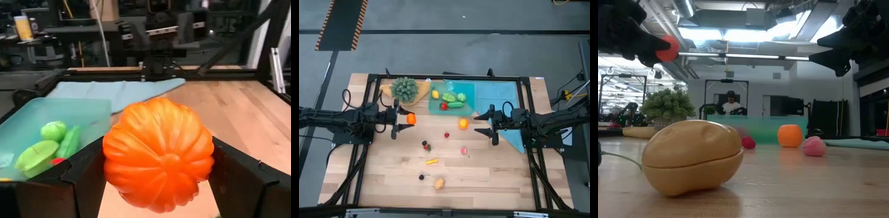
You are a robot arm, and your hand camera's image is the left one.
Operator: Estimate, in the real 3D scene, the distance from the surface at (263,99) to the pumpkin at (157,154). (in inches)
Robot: Estimated: 23.8 inches.
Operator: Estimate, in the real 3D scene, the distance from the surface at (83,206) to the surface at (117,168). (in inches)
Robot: Estimated: 0.8 inches.
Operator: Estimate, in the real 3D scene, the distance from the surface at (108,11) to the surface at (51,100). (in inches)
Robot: Estimated: 34.8 inches.
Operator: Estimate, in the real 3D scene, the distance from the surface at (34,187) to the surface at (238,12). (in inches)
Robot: Estimated: 164.6 inches.
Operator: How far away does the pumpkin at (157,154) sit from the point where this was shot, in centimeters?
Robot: That's 8.2 centimeters.
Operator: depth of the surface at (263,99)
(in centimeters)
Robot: Roughly 57.8 centimeters.
